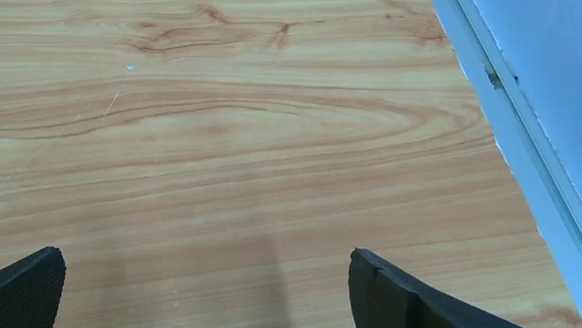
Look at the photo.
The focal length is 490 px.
Q1. From the camera's point of view, is the spot at (x=358, y=64) or the spot at (x=366, y=221) farther away?
A1. the spot at (x=358, y=64)

Q2. Which is closer to the camera if you compare the spot at (x=396, y=112) and the spot at (x=73, y=208)?
A2. the spot at (x=73, y=208)

Q3. Depth check: which is nearer the camera, the spot at (x=207, y=56) or the spot at (x=377, y=260)?
A3. the spot at (x=377, y=260)

Q4. What is the true 3D distance from the spot at (x=73, y=208) to the spot at (x=514, y=112)?
A4. 30 centimetres

